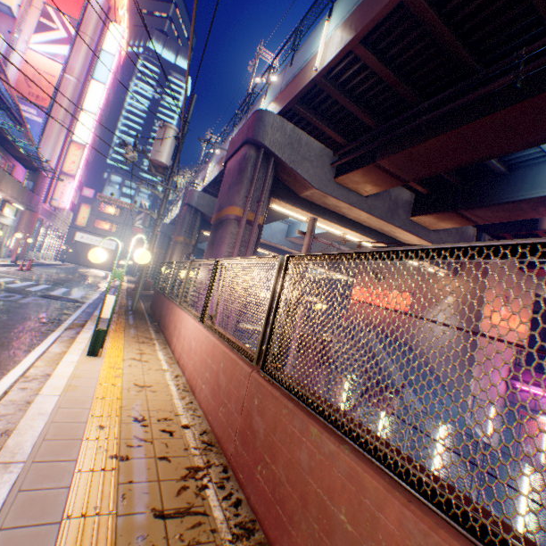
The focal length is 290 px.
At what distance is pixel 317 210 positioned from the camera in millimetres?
14524

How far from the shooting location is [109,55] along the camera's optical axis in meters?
29.9

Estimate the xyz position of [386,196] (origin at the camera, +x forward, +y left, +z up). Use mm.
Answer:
(14734, -5921, 3995)

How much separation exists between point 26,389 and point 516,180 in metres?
16.1

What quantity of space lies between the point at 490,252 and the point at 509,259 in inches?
3.4

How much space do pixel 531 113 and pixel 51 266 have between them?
121 ft

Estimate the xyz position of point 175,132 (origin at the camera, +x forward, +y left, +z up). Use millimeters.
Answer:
(11752, 4050, 5851)

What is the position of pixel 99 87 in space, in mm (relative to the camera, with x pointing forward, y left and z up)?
(29584, 18142, 19415)

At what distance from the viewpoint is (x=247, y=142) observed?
11911 millimetres

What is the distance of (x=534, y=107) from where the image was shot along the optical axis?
6.90 meters

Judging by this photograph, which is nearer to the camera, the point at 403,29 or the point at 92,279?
the point at 403,29

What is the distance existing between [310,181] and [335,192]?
1.43 metres

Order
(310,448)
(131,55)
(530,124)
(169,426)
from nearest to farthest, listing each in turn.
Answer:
(310,448) → (169,426) → (530,124) → (131,55)

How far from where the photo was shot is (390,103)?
32.4 feet

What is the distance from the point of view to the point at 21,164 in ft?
70.8

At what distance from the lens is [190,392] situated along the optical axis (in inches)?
184

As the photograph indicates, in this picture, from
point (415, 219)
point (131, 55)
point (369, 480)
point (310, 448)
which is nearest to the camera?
point (369, 480)

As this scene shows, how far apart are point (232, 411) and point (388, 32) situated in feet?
33.1

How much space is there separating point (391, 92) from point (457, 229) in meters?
11.5

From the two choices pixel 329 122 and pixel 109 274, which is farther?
pixel 109 274

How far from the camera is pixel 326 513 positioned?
1.76m

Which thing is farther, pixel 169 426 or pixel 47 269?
pixel 47 269

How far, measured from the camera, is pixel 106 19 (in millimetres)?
28954
